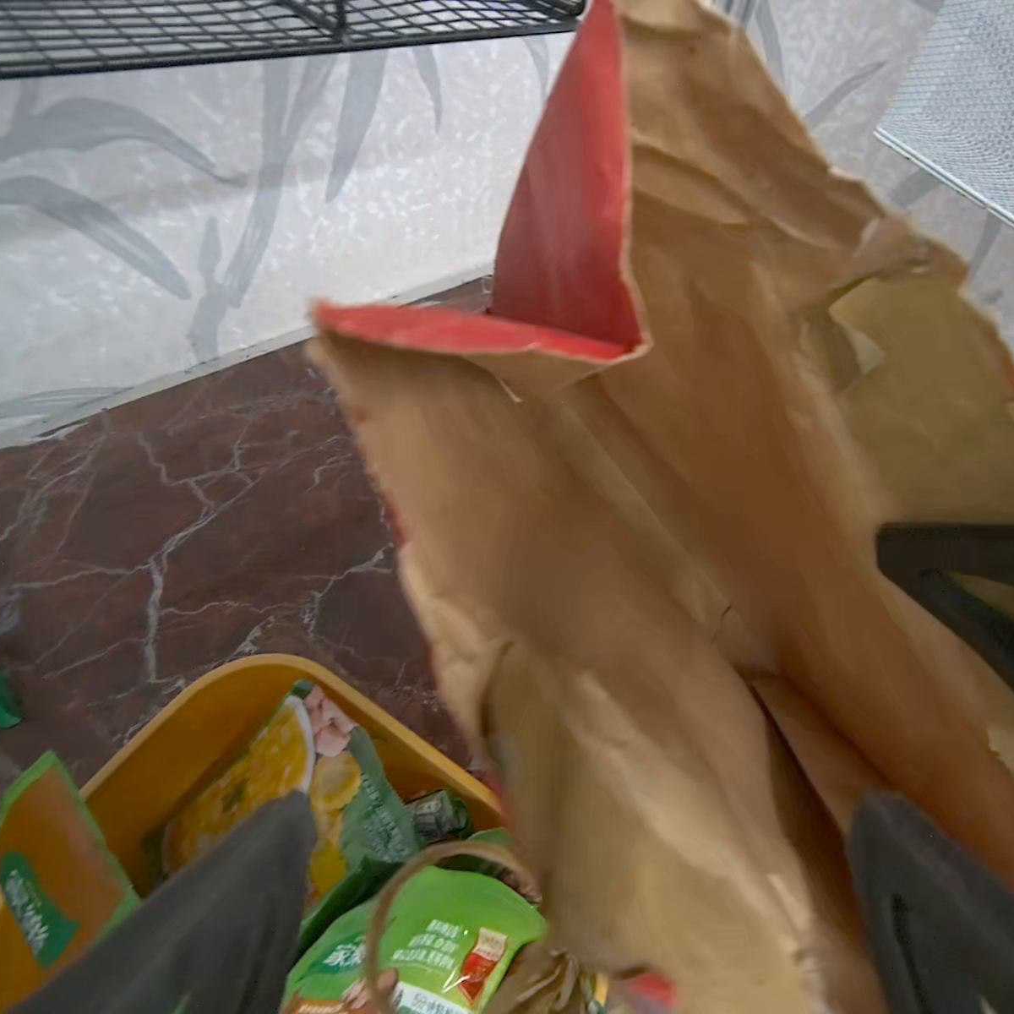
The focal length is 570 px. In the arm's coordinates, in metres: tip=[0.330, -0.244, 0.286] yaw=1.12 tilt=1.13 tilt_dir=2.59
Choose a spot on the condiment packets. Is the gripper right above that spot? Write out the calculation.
Condiment packets: at (437, 939)
Spot straight below the gripper: (488, 912)
Error right in the image ≈ -0.020 m
Error up in the image ≈ -0.009 m
Image right, in the arm's axes = (cos(yaw), sin(yaw)) = (cos(1.12), sin(1.12)) = (0.436, 0.900)
Image up, in the arm's axes = (-sin(yaw), cos(yaw)) = (-0.900, 0.436)
Move = error right × image right + error up × image up = -0.020 × (0.436, 0.900) + (-0.009) × (-0.900, 0.436) = (-0.001, -0.022) m
Goal = tip + move = (0.330, -0.244) + (-0.001, -0.022) = (0.329, -0.266) m
Distance to move = √((-0.001)² + (-0.022)²) = 0.022 m
Lined up (within 0.02 m)? 0.022 ≥ 0.02, so no
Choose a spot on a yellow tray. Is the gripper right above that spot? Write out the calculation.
Yellow tray: at (186, 747)
Spot straight below the gripper: (488, 912)
Error right in the image ≈ -0.157 m
Error up in the image ≈ 0.066 m
Image right, in the arm's axes = (cos(yaw), sin(yaw)) = (cos(1.12), sin(1.12)) = (0.436, 0.900)
Image up, in the arm's axes = (-sin(yaw), cos(yaw)) = (-0.900, 0.436)
Move = error right × image right + error up × image up = -0.157 × (0.436, 0.900) + 0.066 × (-0.900, 0.436) = (-0.128, -0.113) m
Goal = tip + move = (0.330, -0.244) + (-0.128, -0.113) = (0.202, -0.357) m
Distance to move = √((-0.128)² + (-0.113)²) = 0.171 m
Lined up (within 0.02 m)? 0.171 ≥ 0.02, so no
